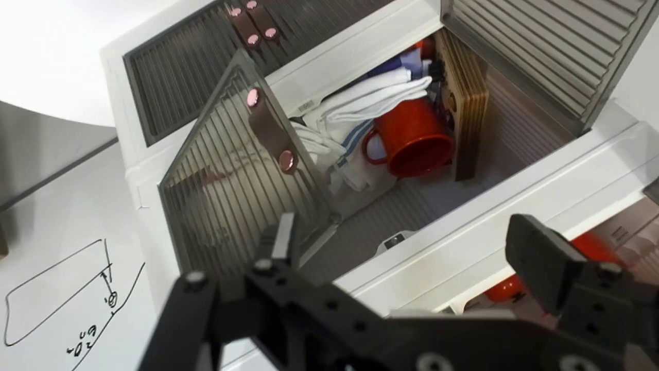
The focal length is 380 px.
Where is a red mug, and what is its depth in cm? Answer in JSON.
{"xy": [410, 129], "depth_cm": 48.2}
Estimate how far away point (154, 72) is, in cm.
54.3
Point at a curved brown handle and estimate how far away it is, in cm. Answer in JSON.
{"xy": [369, 135], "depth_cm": 51.8}
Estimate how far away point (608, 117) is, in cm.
32.3
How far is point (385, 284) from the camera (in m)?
0.338
